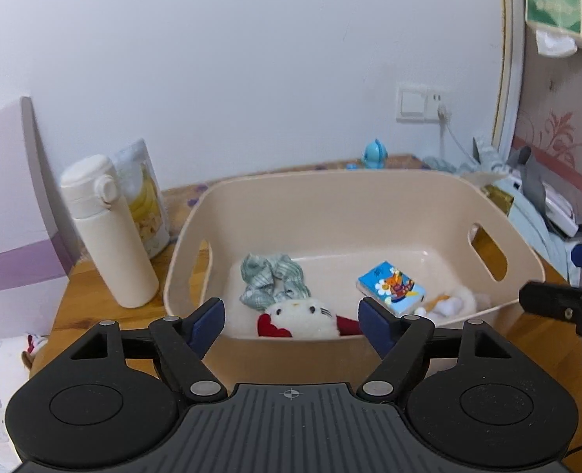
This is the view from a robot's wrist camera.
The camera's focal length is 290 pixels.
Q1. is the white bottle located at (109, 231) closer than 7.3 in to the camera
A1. No.

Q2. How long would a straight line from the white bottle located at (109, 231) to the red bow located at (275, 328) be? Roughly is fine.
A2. 7 in.

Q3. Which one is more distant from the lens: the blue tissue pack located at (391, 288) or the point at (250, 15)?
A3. The point at (250, 15).

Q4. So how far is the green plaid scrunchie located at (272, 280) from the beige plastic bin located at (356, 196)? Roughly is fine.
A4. 5 in.

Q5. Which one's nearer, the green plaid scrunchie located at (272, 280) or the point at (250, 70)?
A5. The green plaid scrunchie located at (272, 280).

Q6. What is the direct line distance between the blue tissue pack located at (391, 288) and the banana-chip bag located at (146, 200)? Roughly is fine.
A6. 13 in.

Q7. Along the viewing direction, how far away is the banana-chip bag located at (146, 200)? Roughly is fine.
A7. 15 in.

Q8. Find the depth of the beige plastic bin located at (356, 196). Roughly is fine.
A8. 13 in.

